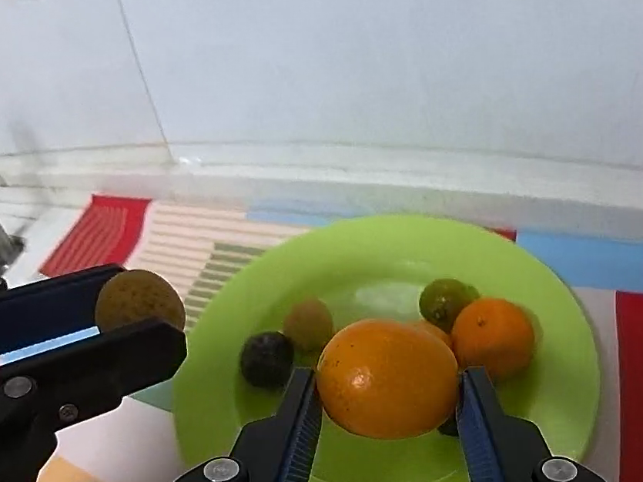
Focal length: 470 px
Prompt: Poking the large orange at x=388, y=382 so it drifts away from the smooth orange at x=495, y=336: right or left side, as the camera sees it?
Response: Right

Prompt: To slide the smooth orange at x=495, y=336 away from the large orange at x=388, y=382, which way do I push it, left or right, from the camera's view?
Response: Right

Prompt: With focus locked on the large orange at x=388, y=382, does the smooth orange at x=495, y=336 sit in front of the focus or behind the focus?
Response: Behind the focus

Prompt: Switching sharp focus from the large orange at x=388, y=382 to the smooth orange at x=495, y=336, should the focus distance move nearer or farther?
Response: Farther

